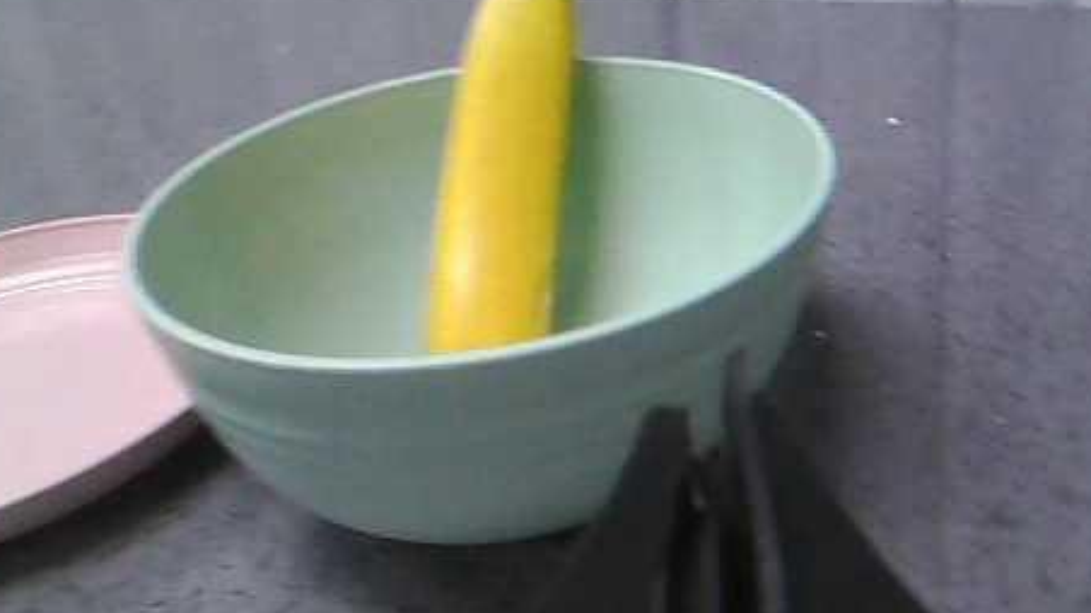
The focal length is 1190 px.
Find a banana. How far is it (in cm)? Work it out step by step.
Pixel: (500, 160)
Edges: (445, 147), (568, 160)
Size in the image = √((568 − 445)² + (160 − 147)²) = 124 px
Real size ≈ 4.1 cm
Distance from the camera = focal length × real size / size in the image = 1190 × 4.1 / 124 = 39.3 cm
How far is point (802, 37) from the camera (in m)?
0.739
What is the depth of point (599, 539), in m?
0.087
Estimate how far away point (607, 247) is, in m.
0.437
